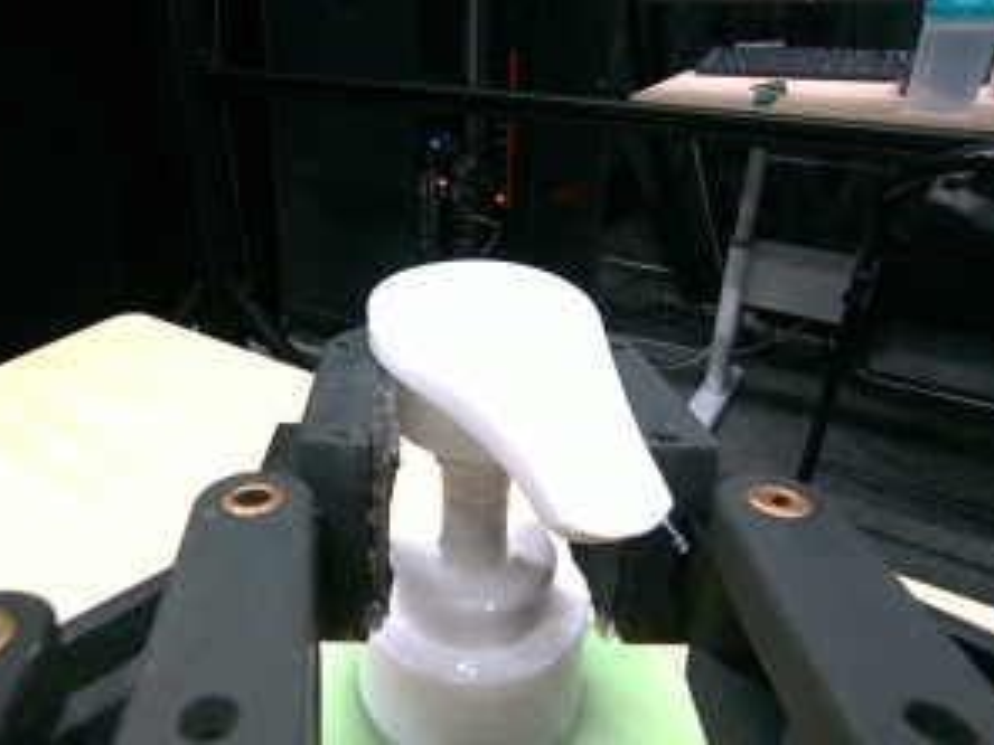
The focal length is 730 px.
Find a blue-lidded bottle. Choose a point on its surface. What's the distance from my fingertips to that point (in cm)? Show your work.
Where the fingertips would meet: pixel (468, 398), depth: about 11.2 cm
Blue-lidded bottle: pixel (962, 41), depth: about 90.3 cm
Forward = object depth - fingertip depth = 90.3 - 11.2 = 79.1 cm
Right of the fingertips: about 68.1 cm
Down from the fingertips: about -38.7 cm
Total distance = sqrt(forward^2 + right^2 + down^2) = sqrt(79.1^2 + 68.1^2 + (-38.7)^2) = 111.3 cm
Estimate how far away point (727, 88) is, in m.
1.175
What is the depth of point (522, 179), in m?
2.090
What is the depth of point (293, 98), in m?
1.319
